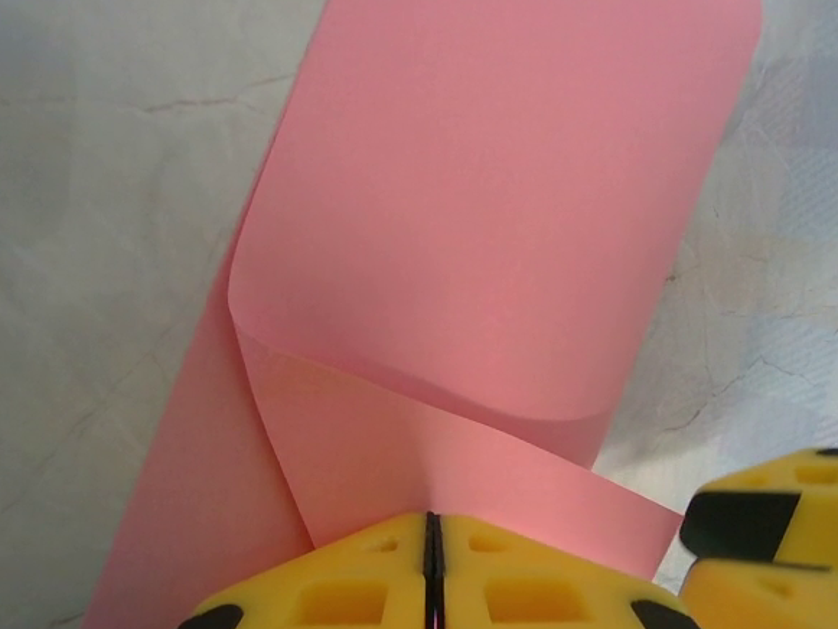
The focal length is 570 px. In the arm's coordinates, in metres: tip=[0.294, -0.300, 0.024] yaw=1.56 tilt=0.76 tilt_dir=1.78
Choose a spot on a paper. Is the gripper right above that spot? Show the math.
Paper: pixel (481, 241)
Spot straight below the gripper: (410, 527)
Error right in the image ~ 0.012 m
Error up in the image ~ 0.047 m
Image right, in the arm's axes = (cos(yaw), sin(yaw)) = (cos(1.56), sin(1.56)) = (0.011, 1.000)
Image up, in the arm's axes = (-sin(yaw), cos(yaw)) = (-1.000, 0.011)
Move = error right * image right + error up * image up = 0.012 * (0.011, 1.000) + 0.047 * (-1.000, 0.011) = (-0.047, 0.013) m
New position = tip + move = (0.294, -0.300) + (-0.047, 0.013) = (0.247, -0.287) m
Distance to move = sqrt((-0.047)**2 + 0.013**2) = 0.049 m
Lined up (within 0.02 m)? 0.049 >= 0.02, so no
